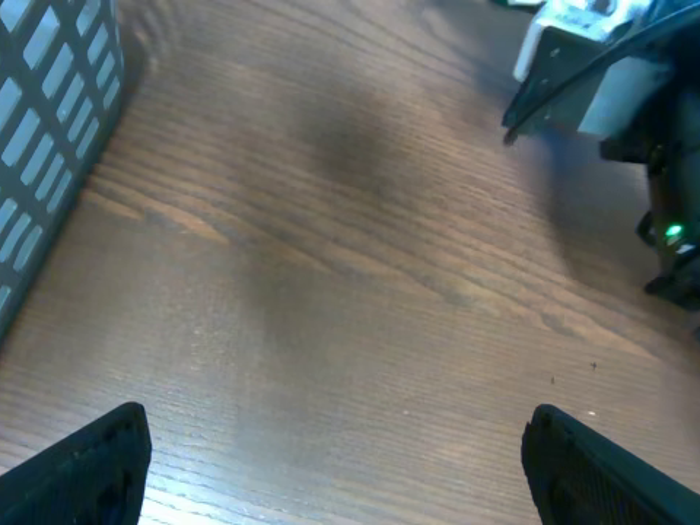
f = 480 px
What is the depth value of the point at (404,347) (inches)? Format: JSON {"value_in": 13.3}
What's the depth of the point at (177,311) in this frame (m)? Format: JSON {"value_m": 0.312}
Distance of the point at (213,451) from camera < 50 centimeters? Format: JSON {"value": true}
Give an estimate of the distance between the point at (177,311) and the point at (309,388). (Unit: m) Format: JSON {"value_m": 0.103}
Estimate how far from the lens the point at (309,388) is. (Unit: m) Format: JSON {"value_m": 0.318}
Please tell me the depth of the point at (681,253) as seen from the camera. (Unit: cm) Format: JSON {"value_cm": 22.9}
